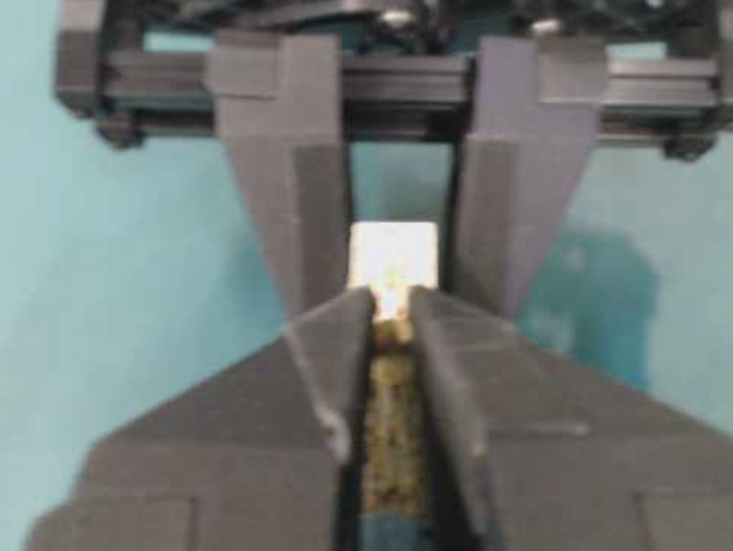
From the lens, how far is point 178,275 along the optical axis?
21.6 cm

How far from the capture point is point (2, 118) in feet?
0.808

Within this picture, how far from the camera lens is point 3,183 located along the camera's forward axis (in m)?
0.235

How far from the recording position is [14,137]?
0.243 m

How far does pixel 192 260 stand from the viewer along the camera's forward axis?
0.717ft

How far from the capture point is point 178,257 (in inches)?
8.62

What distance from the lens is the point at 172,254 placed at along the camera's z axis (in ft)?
0.719

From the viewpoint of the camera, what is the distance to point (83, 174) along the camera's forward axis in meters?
0.233
